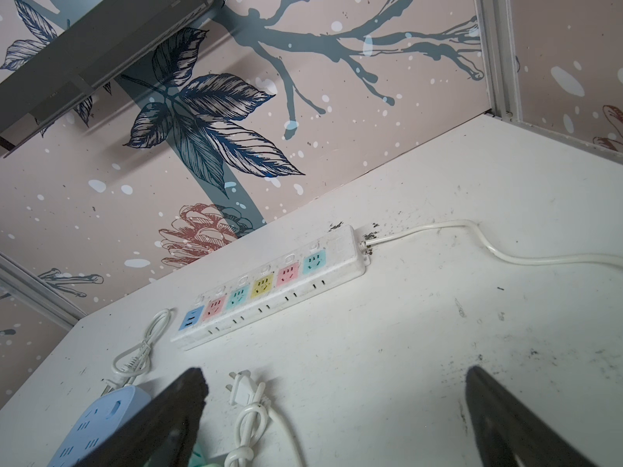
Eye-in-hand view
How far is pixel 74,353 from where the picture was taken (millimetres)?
Around 629 millimetres.
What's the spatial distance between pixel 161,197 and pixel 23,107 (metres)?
I get 0.270 metres.
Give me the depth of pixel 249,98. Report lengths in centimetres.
53.9 centimetres or so.
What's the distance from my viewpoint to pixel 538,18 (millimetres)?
Maybe 350 millimetres.
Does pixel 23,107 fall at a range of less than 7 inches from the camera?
no
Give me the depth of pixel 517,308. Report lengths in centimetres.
20.9 centimetres.
